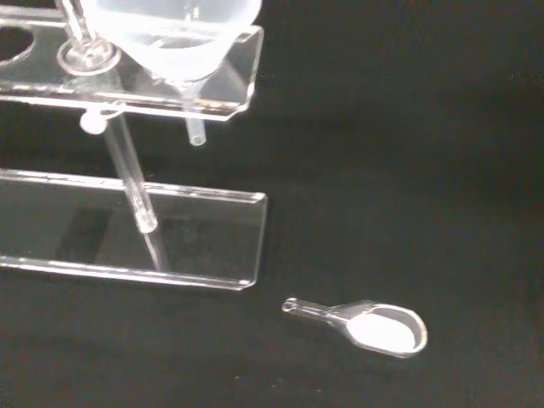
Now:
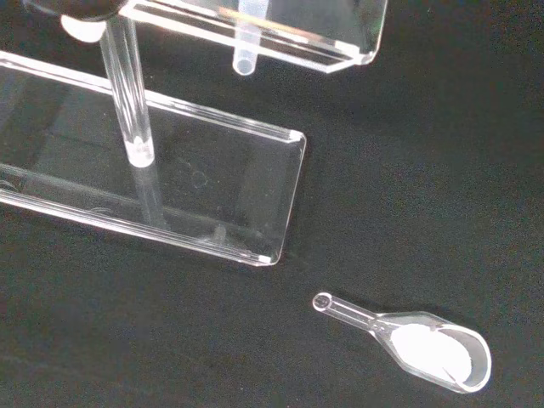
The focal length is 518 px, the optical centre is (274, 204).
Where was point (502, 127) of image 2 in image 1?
[415, 170]
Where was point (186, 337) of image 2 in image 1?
[190, 345]
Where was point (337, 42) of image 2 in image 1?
[229, 102]
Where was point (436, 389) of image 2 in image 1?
[386, 359]
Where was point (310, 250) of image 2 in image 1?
[278, 273]
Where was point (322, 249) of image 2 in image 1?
[287, 271]
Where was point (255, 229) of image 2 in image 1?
[234, 264]
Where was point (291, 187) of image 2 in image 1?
[259, 232]
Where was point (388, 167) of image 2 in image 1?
[331, 208]
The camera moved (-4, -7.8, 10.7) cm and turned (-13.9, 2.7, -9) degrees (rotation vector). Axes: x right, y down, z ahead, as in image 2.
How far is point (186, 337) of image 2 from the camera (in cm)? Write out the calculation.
Match in image 1: (190, 345)
Lens distortion: small
Without the rotation = (190, 345) rotated by (13.9, -2.7, 9) degrees = (157, 201)
Shift in y = 201 - 337 = -136 px
Pixels from centre = 201 - 204 = -3 px
Depth = (focal length * move down - pixels from centre * move ahead) / shift = (518 * (-7.8) - (-3) * 10.7) / (-136) = (-4040.4 - (-32.1)) / (-136) = -4008.3 / (-136) = 29.5 cm
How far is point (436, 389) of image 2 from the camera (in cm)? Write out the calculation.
Match in image 1: (386, 359)
Lens distortion: small
Without the rotation = (386, 359) rotated by (13.9, -2.7, 9) degrees = (342, 241)
Shift in y = 241 - 389 = -148 px
Pixels from centre = 241 - 204 = 37 px
Depth = (focal length * move down - pixels from centre * move ahead) / shift = (518 * (-7.8) - 37 * 10.7) / (-148) = (-4040.4 - 395.9) / (-148) = -4436.3 / (-148) = 30.0 cm
